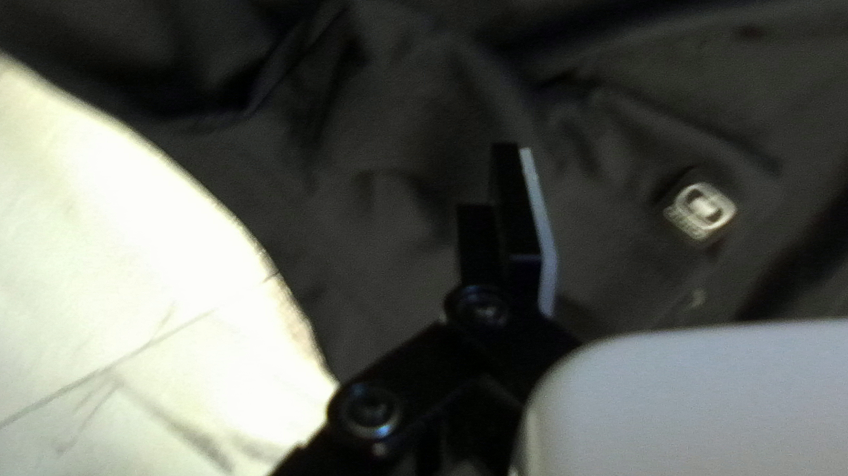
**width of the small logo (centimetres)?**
The small logo: about 2.0 centimetres.

